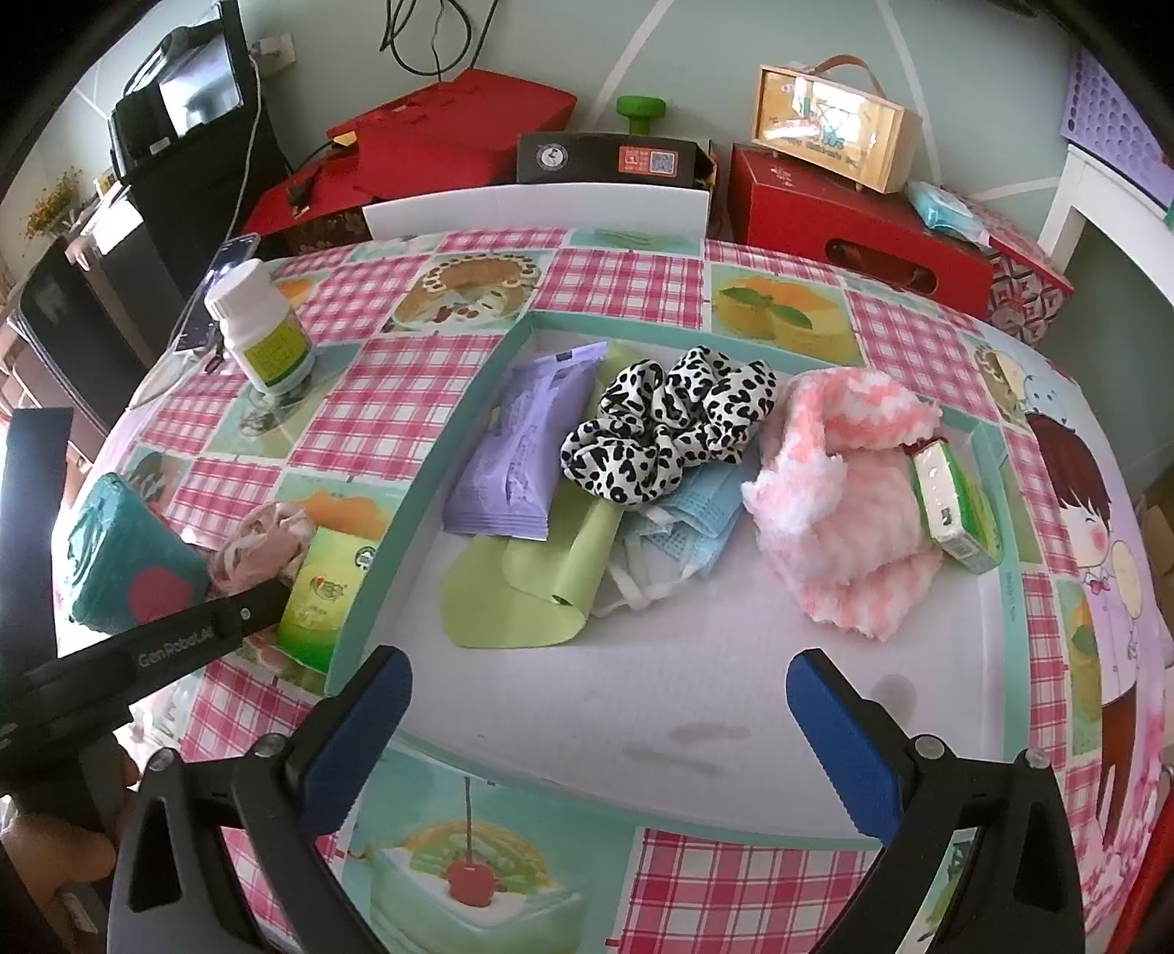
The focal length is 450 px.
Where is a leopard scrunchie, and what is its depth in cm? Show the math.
Location: (668, 425)
Edges: (639, 362), (689, 468)
Size in pixels = √((689 - 639)² + (468 - 362)²) = 117 px
True size ≈ 5.0 cm
Distance = focal length · true size / size in pixels = 450 · 5.0 / 117 = 19.2 cm
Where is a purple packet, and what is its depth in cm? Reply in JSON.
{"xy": [529, 439], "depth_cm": 18.8}
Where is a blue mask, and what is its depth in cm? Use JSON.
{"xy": [690, 521], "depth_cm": 18.3}
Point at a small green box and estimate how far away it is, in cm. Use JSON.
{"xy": [954, 505], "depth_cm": 15.0}
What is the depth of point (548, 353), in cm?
25.7
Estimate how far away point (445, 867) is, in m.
0.131
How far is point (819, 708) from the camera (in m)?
0.086
